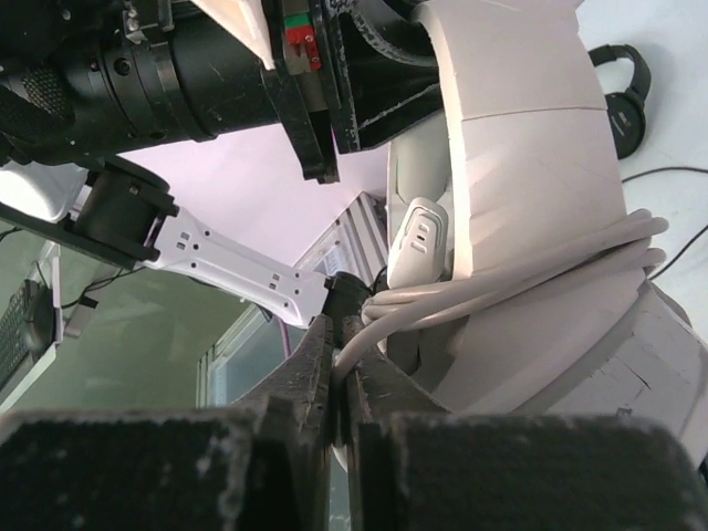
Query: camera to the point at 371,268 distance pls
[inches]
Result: 30 in
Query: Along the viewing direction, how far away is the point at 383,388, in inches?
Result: 3 in
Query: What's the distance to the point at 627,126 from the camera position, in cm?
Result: 48 cm
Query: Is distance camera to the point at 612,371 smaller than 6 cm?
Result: no
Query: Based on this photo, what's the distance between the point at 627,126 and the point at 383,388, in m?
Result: 0.50 m
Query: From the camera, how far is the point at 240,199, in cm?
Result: 82 cm
